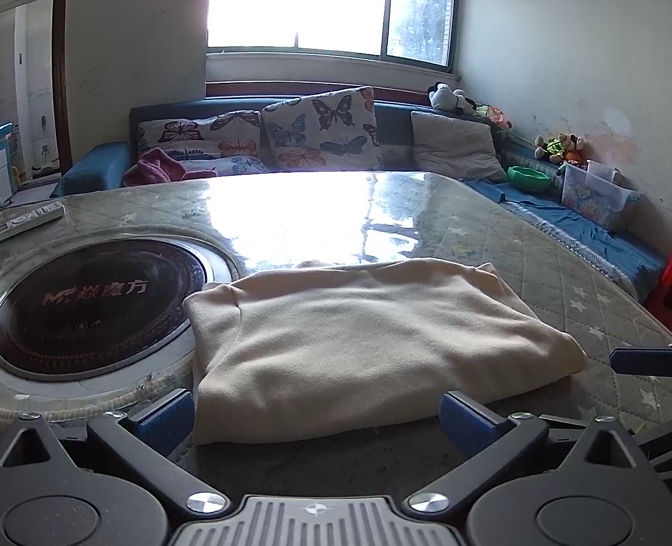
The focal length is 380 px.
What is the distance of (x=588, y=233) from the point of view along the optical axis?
150.8 cm

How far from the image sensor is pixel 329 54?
8.314ft

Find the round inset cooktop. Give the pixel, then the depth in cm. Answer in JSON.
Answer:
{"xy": [94, 298], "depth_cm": 29.9}

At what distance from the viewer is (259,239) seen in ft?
1.362

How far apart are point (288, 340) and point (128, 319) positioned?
14.6 centimetres

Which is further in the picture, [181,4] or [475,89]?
[475,89]

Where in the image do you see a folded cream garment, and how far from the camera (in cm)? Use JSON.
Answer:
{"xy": [367, 340], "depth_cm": 24.7}

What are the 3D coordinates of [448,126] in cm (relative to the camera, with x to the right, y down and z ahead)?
(67.4, -88.2, 210.6)

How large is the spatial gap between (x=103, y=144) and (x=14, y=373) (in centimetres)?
170.9

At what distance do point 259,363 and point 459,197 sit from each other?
52.9cm

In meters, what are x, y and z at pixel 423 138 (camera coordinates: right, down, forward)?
(0.518, -0.792, 2.106)

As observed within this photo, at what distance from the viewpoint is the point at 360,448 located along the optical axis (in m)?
0.197

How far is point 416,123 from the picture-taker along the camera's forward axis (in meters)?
2.091

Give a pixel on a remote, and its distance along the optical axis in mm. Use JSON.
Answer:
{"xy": [27, 219], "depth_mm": 410}

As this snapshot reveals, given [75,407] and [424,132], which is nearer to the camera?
[75,407]

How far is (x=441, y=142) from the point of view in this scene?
2.110 meters

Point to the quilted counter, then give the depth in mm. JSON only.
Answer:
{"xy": [598, 309], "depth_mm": 353}

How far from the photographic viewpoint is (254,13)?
87.84 inches

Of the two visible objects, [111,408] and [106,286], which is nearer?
[111,408]

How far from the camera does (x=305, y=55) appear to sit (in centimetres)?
239.4

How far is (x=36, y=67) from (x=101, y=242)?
412.6 centimetres
